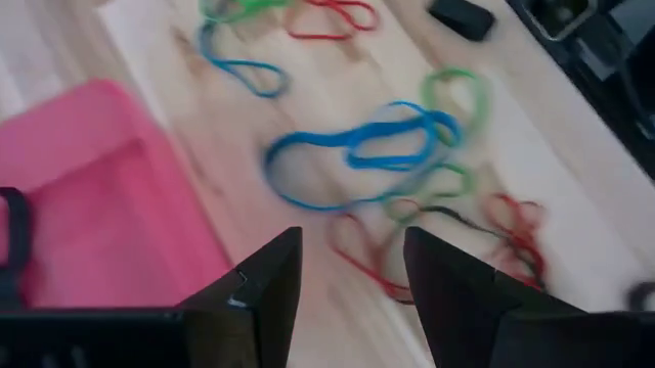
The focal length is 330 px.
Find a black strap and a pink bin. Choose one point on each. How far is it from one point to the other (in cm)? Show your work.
Black strap: at (24, 223), depth ≈ 24.9 cm
Pink bin: at (128, 249), depth ≈ 25.0 cm
Difference across the image ≈ 8.2 cm
Depth difference = 25.0 − 24.9 = 0.1 cm
Total distance = √(difference across the image² + depth difference²) = √(8.2² + 0.1²) = 8.2 cm
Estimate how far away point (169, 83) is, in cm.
27.9
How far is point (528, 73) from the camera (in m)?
0.28
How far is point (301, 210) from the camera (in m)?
0.26
